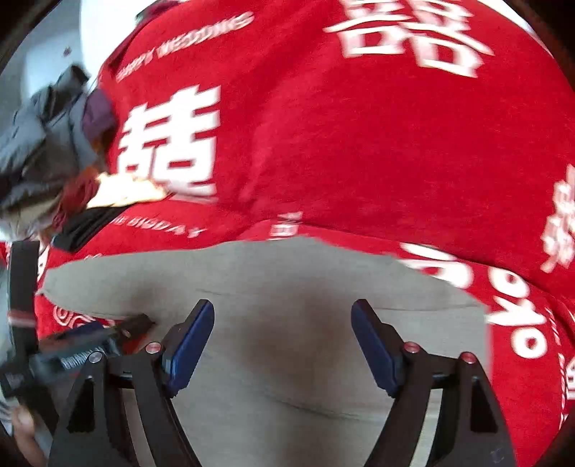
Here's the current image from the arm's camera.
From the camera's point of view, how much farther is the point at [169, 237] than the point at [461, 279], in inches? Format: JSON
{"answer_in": 4.8}
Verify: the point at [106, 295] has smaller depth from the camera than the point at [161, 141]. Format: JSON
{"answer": true}
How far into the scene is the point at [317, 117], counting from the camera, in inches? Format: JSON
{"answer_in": 10.9}
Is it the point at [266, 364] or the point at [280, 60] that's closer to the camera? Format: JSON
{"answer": "point at [266, 364]"}
